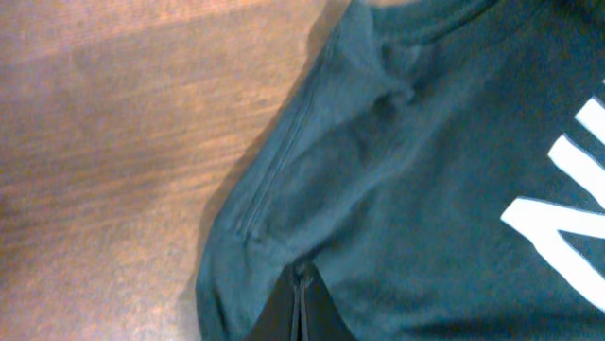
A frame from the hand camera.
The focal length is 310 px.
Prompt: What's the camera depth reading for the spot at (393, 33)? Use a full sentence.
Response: The estimated depth of the spot at (393, 33) from the camera is 18.0cm.

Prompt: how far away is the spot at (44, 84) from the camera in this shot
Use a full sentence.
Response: The distance from the camera to the spot at (44, 84) is 17.5cm.

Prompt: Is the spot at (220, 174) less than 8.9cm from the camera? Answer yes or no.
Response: no

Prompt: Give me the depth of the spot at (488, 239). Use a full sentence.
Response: The range from the camera to the spot at (488, 239) is 17.3cm.

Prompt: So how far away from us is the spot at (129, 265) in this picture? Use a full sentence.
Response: The spot at (129, 265) appears at a camera distance of 16.9cm.

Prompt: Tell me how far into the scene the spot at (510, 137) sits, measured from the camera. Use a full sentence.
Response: Judging by eye, the spot at (510, 137) is 17.9cm from the camera.

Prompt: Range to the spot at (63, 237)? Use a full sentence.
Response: From where the picture was taken, the spot at (63, 237) is about 16.9cm away.

